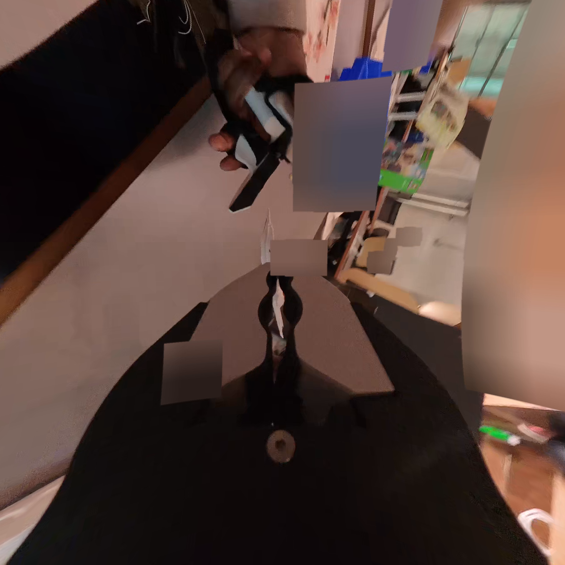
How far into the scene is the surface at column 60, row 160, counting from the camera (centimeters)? 16.7 cm.
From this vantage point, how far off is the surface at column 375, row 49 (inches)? 24.6 in.
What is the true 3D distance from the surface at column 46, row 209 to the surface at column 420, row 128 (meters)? 1.262 m.
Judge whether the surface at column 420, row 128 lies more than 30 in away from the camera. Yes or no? Yes.
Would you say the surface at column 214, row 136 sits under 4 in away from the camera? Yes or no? No.
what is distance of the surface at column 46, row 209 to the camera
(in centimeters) 17.1 cm.
